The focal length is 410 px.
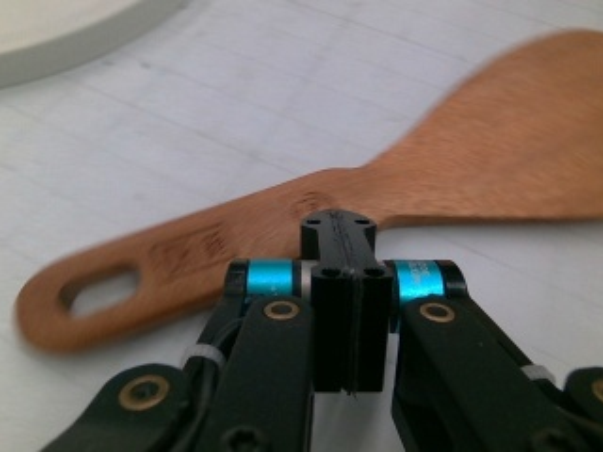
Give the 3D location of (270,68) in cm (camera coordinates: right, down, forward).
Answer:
(-1.2, -5.9, 15.2)

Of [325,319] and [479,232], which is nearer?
[325,319]

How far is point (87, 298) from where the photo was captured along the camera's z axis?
0.107m

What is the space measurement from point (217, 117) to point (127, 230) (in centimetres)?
4.9

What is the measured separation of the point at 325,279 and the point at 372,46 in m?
0.122

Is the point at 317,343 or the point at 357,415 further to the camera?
the point at 357,415

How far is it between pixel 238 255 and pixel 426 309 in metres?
0.045

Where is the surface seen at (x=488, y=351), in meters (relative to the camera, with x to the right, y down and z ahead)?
(0.027, 0.018, 0.059)

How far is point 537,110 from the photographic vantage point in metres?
0.132

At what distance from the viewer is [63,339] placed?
0.320 feet

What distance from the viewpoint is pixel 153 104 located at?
141 millimetres

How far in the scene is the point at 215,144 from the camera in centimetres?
13.4

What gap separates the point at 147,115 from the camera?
13.8 centimetres

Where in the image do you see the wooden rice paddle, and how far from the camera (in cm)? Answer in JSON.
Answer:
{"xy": [385, 206], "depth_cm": 10.6}

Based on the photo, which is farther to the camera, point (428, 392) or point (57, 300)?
point (57, 300)

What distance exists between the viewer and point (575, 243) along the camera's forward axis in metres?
0.124

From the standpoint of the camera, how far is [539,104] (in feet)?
0.439

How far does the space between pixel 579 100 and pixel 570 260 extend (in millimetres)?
54
